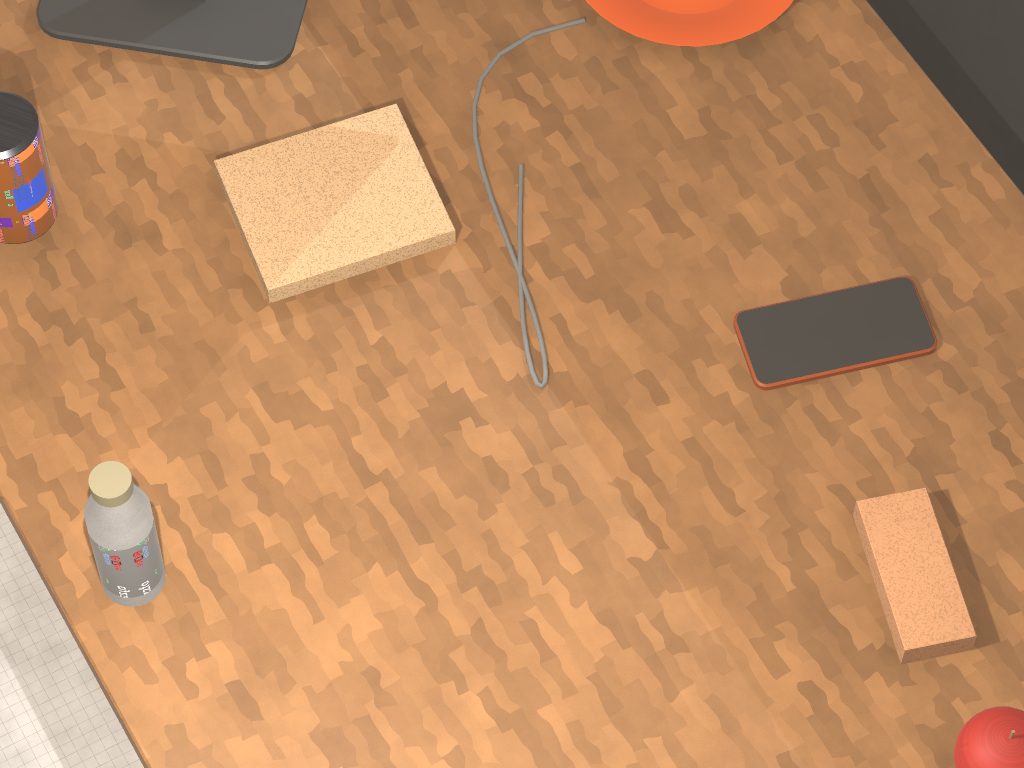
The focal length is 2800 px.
Range to the box @ (914, 575)? A rough figure will do. Answer: 2.1m
So is the bottle @ (123, 536) further from the camera than 1.3m, would you say? Answer: yes
Not the pixel distance, the real one: how far is the spot at pixel (886, 103) from the box @ (914, 575)? A rough figure will do. Answer: 0.5m
Determine whether the spot at pixel (0, 523) is positioned farther from the camera than the spot at pixel (807, 340). Answer: yes
Tell me how far it is between the spot at pixel (70, 410) and the bottle @ (123, 536). A rough figure will do. Answer: 0.2m
Checking: how far is the spot at pixel (772, 301) from my camera right now? A rough figure will do. Answer: 2.2m
Depth of the spot at pixel (886, 103) from the viewer? A rough figure will do. Answer: 2.3m
